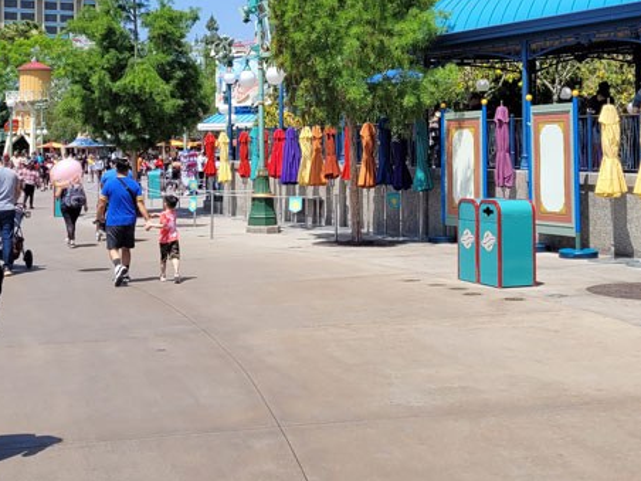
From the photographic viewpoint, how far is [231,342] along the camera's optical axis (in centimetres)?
1031

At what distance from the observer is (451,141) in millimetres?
20706

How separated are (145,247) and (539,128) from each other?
27.4ft

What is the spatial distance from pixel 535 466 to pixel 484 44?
16253 mm

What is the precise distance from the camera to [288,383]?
837 cm

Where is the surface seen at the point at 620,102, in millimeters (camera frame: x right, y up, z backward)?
(9806, 4498, -35158)

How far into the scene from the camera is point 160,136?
3262 centimetres

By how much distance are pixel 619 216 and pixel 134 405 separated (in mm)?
11747

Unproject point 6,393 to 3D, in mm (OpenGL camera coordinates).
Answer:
(-2363, -1141, -8397)

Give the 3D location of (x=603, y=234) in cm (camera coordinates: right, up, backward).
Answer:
(471, 10, -1808)

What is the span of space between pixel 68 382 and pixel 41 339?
7.43 ft

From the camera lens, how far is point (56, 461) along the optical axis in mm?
6483

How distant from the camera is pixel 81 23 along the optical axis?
32.2m

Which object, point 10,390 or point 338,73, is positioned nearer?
point 10,390

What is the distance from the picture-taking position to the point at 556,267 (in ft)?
54.2

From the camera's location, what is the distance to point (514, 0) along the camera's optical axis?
20017 mm

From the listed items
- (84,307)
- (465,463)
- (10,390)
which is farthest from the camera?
(84,307)

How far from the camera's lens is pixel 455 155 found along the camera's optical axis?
20603 mm

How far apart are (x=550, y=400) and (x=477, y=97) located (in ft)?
51.2

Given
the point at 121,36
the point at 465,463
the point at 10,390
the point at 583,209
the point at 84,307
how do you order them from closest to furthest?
the point at 465,463, the point at 10,390, the point at 84,307, the point at 583,209, the point at 121,36

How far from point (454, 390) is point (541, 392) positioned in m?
0.62

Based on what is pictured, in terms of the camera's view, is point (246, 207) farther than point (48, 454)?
Yes
